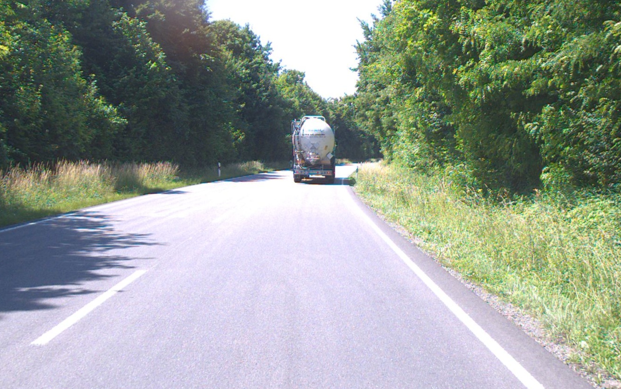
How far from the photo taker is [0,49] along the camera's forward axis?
25079mm

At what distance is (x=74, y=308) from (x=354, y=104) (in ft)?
222

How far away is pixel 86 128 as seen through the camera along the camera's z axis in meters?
33.8

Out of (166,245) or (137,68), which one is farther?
(137,68)

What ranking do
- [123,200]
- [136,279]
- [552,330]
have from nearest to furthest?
[552,330], [136,279], [123,200]

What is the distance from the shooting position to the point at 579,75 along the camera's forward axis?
15.3m

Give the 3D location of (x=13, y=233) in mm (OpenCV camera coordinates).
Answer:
(-5782, 718, 14877)

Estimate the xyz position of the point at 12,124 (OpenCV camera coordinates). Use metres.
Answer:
(-10.63, -2.40, 27.06)

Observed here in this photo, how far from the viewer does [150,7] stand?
4800 cm

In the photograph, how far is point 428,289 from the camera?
909 cm

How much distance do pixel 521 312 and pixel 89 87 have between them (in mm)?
37186

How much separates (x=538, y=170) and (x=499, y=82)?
308 cm

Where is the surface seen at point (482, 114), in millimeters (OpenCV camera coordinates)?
(5189, -2294, 22604)

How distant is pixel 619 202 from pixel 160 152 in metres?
37.2

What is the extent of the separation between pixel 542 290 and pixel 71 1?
123 feet

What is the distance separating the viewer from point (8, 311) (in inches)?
303

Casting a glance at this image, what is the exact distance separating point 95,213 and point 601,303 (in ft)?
48.6

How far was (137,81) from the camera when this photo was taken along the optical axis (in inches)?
1675

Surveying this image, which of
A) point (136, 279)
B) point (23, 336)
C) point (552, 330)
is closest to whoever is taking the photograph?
point (23, 336)

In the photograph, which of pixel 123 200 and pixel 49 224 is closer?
pixel 49 224

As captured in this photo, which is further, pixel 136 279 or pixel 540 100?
pixel 540 100

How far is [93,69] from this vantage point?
41.9 metres

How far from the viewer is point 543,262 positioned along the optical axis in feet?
34.4
